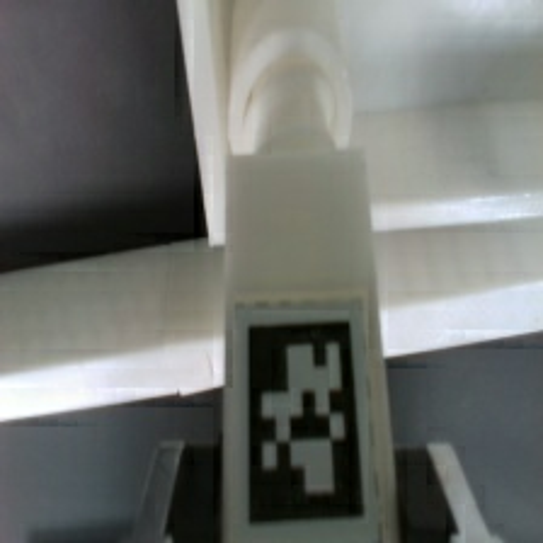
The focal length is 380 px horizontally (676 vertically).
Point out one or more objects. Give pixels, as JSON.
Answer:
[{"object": "leg", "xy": [304, 292]}]

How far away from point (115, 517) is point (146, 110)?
0.781ft

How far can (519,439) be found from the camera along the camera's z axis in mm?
279

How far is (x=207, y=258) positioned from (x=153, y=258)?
0.91 inches

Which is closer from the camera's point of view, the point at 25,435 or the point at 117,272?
the point at 117,272

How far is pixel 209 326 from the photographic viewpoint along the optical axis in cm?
14.9

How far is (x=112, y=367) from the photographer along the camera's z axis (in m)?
0.150

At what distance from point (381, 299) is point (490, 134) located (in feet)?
0.159

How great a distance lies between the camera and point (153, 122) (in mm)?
136

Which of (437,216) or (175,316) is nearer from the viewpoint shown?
(437,216)

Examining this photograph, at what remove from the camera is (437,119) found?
0.437 feet

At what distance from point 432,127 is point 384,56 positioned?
0.90 inches

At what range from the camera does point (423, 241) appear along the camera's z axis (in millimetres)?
151

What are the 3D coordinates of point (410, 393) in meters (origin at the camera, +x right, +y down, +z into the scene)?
(0.084, 0.044, 0.237)

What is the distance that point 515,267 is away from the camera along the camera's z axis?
0.144m

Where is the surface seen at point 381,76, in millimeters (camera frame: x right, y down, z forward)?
(36, -36, 129)

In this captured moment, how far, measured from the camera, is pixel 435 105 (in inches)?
5.33

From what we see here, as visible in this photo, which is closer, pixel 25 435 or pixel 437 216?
pixel 437 216
